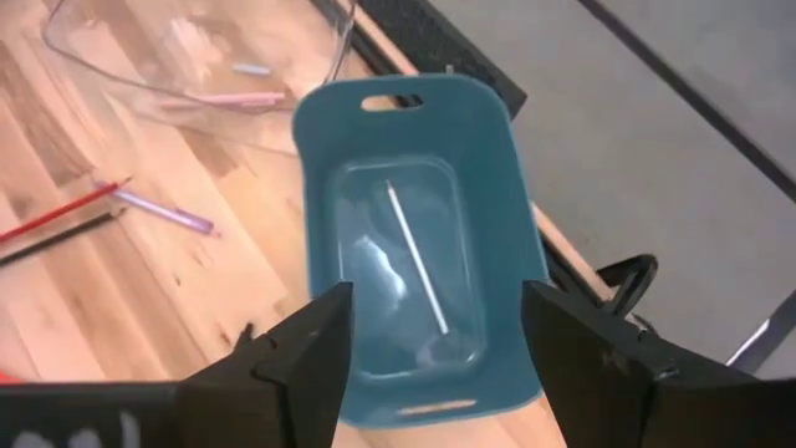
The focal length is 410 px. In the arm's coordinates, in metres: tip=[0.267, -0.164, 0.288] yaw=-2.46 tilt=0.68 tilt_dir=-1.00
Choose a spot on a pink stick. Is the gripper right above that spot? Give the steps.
Pink stick: at (230, 97)
Spot straight below the gripper: (380, 341)
Offset right in the picture ≈ -0.178 m
Offset up in the picture ≈ 0.268 m
Picture right, in the arm's axes = (cos(yaw), sin(yaw)) = (cos(-2.46), sin(-2.46)) = (-0.777, -0.630)
Picture up, in the arm's axes = (-sin(yaw), cos(yaw)) = (0.630, -0.777)
Move = offset right × picture right + offset up × picture up = -0.178 × (-0.777, -0.630) + 0.268 × (0.630, -0.777) = (0.307, -0.096) m
Goal = tip + move = (0.267, -0.164) + (0.307, -0.096) = (0.574, -0.260) m
Length of the move = √(0.307² + (-0.096)²) = 0.322 m
Lined up (within 0.02 m)? 0.322 ≥ 0.02, so no
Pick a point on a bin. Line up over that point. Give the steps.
Bin: at (510, 237)
Spot straight below the gripper: (380, 341)
Offset right in the picture ≈ 0.110 m
Offset up in the picture ≈ 0.087 m
Picture right, in the arm's axes = (cos(yaw), sin(yaw)) = (cos(-2.46), sin(-2.46)) = (-0.777, -0.630)
Picture up, in the arm's axes = (-sin(yaw), cos(yaw)) = (0.630, -0.777)
Move = offset right × picture right + offset up × picture up = 0.110 × (-0.777, -0.630) + 0.087 × (0.630, -0.777) = (-0.031, -0.137) m
Goal = tip + move = (0.267, -0.164) + (-0.031, -0.137) = (0.236, -0.301) m
Length of the move = √((-0.031)² + (-0.137)²) = 0.140 m
Lined up before moving (within 0.02 m)? 0.140 ≥ 0.02, so no
